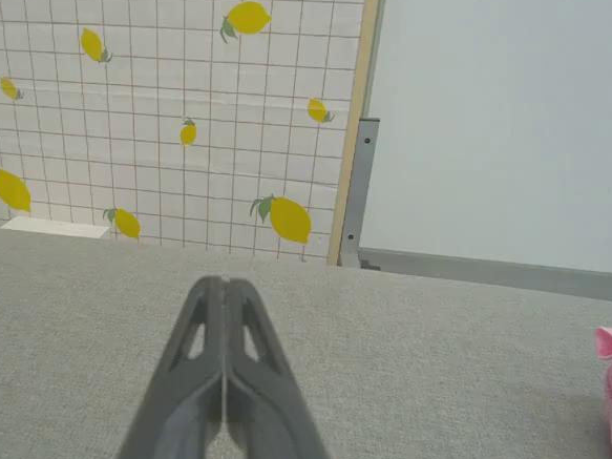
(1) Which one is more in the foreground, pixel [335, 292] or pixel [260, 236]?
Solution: Pixel [335, 292].
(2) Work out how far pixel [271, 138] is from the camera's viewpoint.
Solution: 94.7 cm, roughly.
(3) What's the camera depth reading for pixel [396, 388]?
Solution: It's roughly 33.3 cm from the lens.
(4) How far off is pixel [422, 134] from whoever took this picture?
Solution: The depth is 112.0 cm.
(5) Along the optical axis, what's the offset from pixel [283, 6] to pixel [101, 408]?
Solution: I'd say -58.0 cm.
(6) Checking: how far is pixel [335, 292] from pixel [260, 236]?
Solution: I'd say 59.1 cm.
